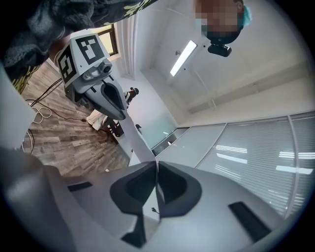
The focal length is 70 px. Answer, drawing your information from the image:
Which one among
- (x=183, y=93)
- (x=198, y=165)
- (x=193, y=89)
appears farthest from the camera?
(x=183, y=93)

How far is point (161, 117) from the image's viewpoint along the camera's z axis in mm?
2789

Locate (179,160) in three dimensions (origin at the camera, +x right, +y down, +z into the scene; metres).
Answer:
(0.381, 0.588, 1.182)

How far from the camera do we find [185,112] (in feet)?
10.193

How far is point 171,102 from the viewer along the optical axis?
2.993 m

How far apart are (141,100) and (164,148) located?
6.491ft

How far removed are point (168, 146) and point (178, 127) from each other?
111.2 cm

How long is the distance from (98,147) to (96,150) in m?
0.132

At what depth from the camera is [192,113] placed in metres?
3.080

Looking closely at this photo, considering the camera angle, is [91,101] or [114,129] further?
[114,129]

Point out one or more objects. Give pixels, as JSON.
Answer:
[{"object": "paper", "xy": [133, 142]}]

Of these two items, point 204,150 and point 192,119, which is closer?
point 204,150

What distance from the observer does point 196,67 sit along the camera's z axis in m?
1.642

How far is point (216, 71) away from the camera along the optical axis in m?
1.288

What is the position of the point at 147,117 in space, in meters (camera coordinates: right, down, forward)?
(-0.343, -0.316, 2.653)

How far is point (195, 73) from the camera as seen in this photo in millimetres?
1765

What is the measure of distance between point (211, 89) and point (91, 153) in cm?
319.6

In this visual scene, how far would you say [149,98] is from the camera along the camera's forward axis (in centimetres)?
274.4
